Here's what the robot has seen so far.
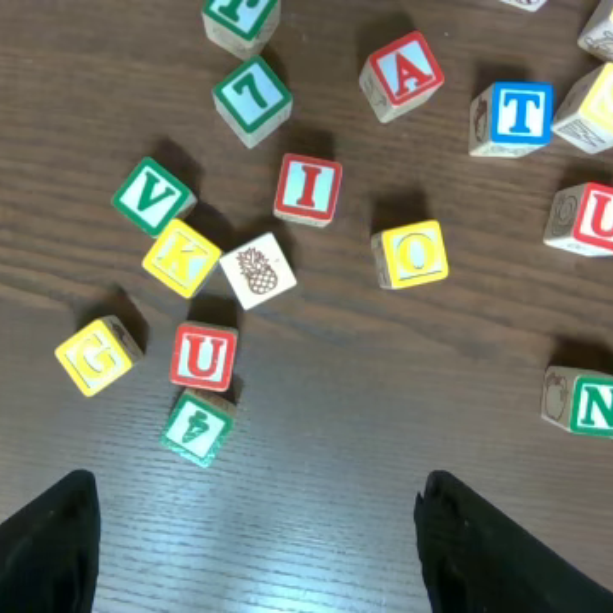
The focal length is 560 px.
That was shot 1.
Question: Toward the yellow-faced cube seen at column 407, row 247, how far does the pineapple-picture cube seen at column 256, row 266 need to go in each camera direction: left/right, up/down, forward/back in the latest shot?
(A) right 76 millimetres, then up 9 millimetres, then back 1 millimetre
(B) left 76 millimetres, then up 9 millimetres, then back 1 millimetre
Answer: (A)

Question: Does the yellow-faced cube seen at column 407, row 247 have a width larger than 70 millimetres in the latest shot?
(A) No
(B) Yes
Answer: (A)

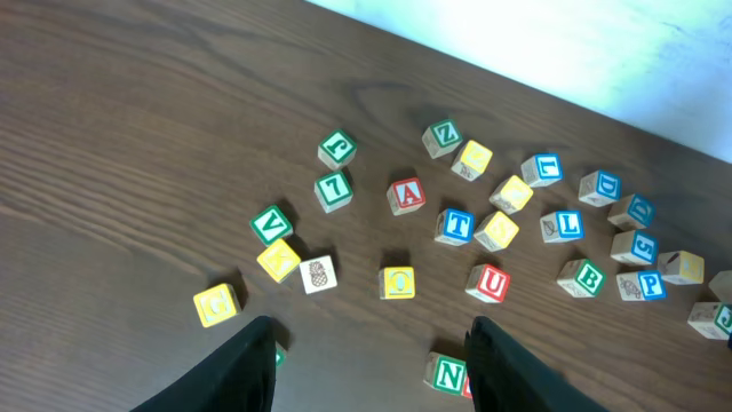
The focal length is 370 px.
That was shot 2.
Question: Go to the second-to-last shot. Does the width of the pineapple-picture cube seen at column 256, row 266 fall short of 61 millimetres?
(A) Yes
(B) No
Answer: (A)

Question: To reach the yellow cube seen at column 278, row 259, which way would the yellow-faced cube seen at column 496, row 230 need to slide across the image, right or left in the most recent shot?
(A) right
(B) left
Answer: (B)

